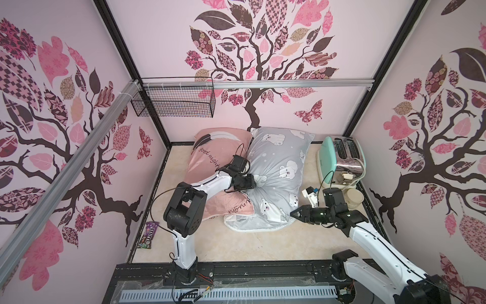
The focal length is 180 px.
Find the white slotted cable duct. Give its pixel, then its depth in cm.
(209, 293), 71.3 cm
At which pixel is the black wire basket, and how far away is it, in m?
(190, 102), 0.819 m
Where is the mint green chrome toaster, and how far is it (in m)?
(343, 159), 0.895 m
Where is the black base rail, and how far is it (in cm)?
(320, 273), 74.7 cm
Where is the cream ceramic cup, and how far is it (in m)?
(353, 194), 0.912 m
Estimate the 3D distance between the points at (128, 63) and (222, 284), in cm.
103.9
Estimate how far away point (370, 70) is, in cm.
93.3
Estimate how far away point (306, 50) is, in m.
0.848
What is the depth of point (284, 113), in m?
1.129
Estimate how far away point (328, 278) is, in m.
0.740
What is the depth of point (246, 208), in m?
0.847
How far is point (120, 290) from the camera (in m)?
0.721
